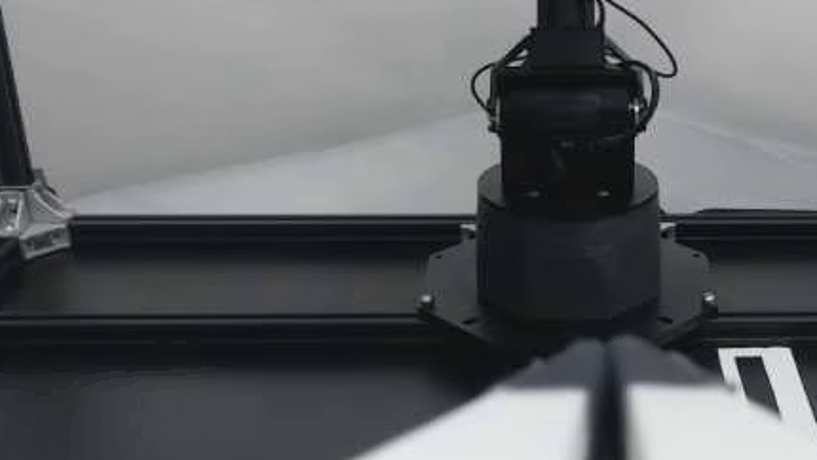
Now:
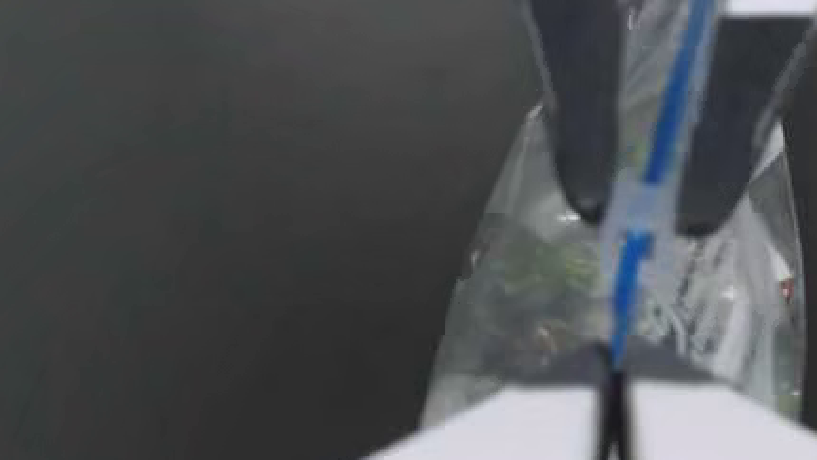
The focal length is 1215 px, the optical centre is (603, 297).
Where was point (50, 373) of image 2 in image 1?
out of view
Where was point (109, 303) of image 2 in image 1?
out of view
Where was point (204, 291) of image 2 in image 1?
out of view
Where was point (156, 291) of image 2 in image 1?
out of view
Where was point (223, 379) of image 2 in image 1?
out of view
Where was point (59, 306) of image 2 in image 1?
out of view
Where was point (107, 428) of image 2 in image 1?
out of view
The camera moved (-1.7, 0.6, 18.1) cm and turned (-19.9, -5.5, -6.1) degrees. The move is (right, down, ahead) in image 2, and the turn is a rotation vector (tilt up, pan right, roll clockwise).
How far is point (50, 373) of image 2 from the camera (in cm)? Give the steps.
Match in image 1: out of view, so can't triangulate
Depth ≈ 30.4 cm
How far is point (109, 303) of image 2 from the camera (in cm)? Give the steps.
Match in image 1: out of view, so can't triangulate
Depth ≈ 32.0 cm
